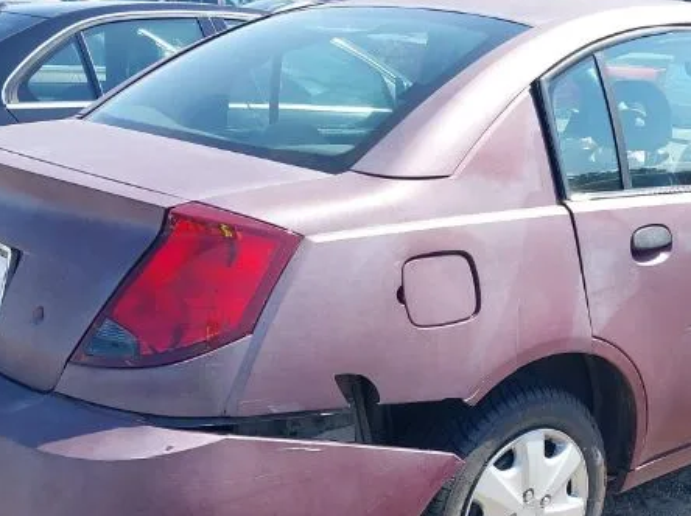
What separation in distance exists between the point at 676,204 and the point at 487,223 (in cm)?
75

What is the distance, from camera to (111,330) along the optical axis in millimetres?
2294

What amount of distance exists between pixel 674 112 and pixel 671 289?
1.84ft

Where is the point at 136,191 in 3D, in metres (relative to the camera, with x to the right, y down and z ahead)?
(-0.44, -0.14, 2.39)

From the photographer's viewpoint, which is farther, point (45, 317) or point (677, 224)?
point (677, 224)

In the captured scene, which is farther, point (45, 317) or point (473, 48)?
point (473, 48)

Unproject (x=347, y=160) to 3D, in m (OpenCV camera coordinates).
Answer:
(0.01, -0.22, 2.58)

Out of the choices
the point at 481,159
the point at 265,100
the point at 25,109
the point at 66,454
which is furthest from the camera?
the point at 25,109

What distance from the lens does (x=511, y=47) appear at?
2865 mm

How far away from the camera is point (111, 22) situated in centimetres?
569

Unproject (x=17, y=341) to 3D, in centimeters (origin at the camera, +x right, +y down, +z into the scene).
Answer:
(-70, 18, 246)

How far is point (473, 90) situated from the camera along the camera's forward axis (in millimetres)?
2704

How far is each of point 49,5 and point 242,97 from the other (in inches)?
117

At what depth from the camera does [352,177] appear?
249cm

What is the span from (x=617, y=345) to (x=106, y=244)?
1320 millimetres

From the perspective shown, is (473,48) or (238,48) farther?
(238,48)

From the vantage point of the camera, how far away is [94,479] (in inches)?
85.1

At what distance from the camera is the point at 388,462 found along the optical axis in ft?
7.82

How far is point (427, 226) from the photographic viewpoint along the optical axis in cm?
244

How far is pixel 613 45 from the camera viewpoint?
306 cm

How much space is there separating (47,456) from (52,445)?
0.02 metres

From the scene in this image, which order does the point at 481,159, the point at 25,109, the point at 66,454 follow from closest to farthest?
1. the point at 66,454
2. the point at 481,159
3. the point at 25,109

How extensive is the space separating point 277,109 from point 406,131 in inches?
19.7
